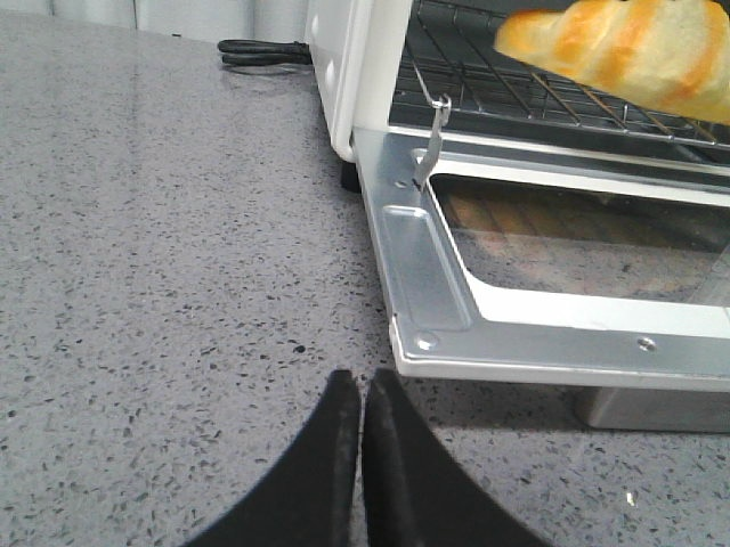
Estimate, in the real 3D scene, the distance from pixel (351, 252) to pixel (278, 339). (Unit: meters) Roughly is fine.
Approximately 0.07 m.
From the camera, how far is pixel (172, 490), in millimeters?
Approximately 153 mm.
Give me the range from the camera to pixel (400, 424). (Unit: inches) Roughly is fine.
Approximately 3 in.
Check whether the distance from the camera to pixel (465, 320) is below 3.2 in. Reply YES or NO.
NO.
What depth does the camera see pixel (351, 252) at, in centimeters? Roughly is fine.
Approximately 27 cm.
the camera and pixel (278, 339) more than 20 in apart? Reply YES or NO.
NO.
